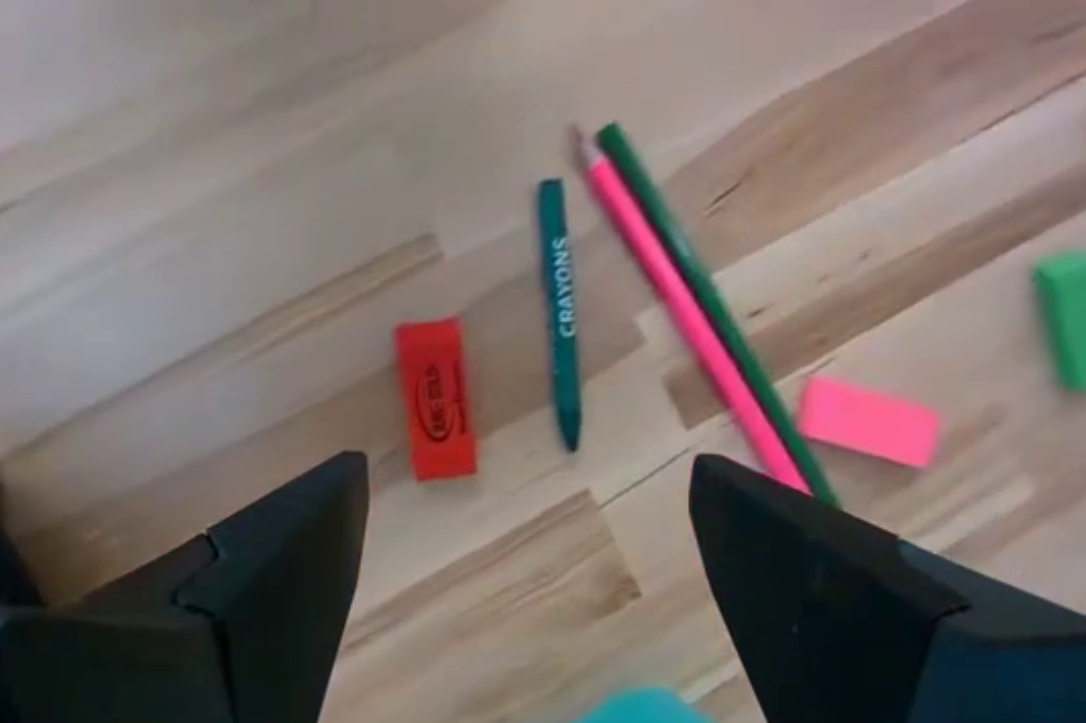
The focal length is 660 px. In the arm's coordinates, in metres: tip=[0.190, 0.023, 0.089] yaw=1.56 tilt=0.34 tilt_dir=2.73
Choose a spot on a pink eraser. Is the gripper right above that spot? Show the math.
Pink eraser: pixel (869, 424)
Going straight down, the gripper lands at: (469, 420)
Gap right in the image ≈ 0.145 m
Gap up in the image ≈ -0.004 m
Image right, in the arm's axes = (cos(yaw), sin(yaw)) = (cos(1.56), sin(1.56)) = (0.011, 1.000)
Image up, in the arm's axes = (-sin(yaw), cos(yaw)) = (-1.000, 0.011)
Move = gap right * image right + gap up * image up = 0.145 * (0.011, 1.000) + (-0.004) * (-1.000, 0.011) = (0.006, 0.145) m
Target = tip + move = (0.190, 0.023) + (0.006, 0.145) = (0.196, 0.168) m
Length of the move = sqrt(0.006^2 + 0.145^2) = 0.145 m
Lined up (within 0.02 m)? 0.145 >= 0.02, so no
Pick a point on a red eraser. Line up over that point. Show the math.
Red eraser: pixel (432, 400)
Going straight down, the gripper lands at: (469, 420)
Gap right in the image ≈ -0.012 m
Gap up in the image ≈ 0.007 m
Image right, in the arm's axes = (cos(yaw), sin(yaw)) = (cos(1.56), sin(1.56)) = (0.011, 1.000)
Image up, in the arm's axes = (-sin(yaw), cos(yaw)) = (-1.000, 0.011)
Move = gap right * image right + gap up * image up = -0.012 * (0.011, 1.000) + 0.007 * (-1.000, 0.011) = (-0.007, -0.012) m
Target = tip + move = (0.190, 0.023) + (-0.007, -0.012) = (0.183, 0.011) m
Length of the move = sqrt((-0.007)^2 + (-0.012)^2) = 0.014 m
Lined up to begin with (within 0.02 m)? 0.014 < 0.02, so yes
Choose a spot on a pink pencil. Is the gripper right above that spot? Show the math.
Pink pencil: pixel (681, 324)
Going straight down, the gripper lands at: (469, 420)
Gap right in the image ≈ 0.074 m
Gap up in the image ≈ 0.031 m
Image right, in the arm's axes = (cos(yaw), sin(yaw)) = (cos(1.56), sin(1.56)) = (0.011, 1.000)
Image up, in the arm's axes = (-sin(yaw), cos(yaw)) = (-1.000, 0.011)
Move = gap right * image right + gap up * image up = 0.074 * (0.011, 1.000) + 0.031 * (-1.000, 0.011) = (-0.030, 0.074) m
Target = tip + move = (0.190, 0.023) + (-0.030, 0.074) = (0.160, 0.097) m
Length of the move = sqrt((-0.030)^2 + 0.074^2) = 0.080 m
Lined up (within 0.02 m)? 0.080 >= 0.02, so no
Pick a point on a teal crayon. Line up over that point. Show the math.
Teal crayon: pixel (561, 308)
Going straight down, the gripper lands at: (469, 420)
Gap right in the image ≈ 0.030 m
Gap up in the image ≈ 0.035 m
Image right, in the arm's axes = (cos(yaw), sin(yaw)) = (cos(1.56), sin(1.56)) = (0.011, 1.000)
Image up, in the arm's axes = (-sin(yaw), cos(yaw)) = (-1.000, 0.011)
Move = gap right * image right + gap up * image up = 0.030 * (0.011, 1.000) + 0.035 * (-1.000, 0.011) = (-0.035, 0.030) m
Target = tip + move = (0.190, 0.023) + (-0.035, 0.030) = (0.155, 0.053) m
Length of the move = sqrt((-0.035)^2 + 0.030^2) = 0.046 m
Lined up to begin with (within 0.02 m)? 0.046 >= 0.02, so no
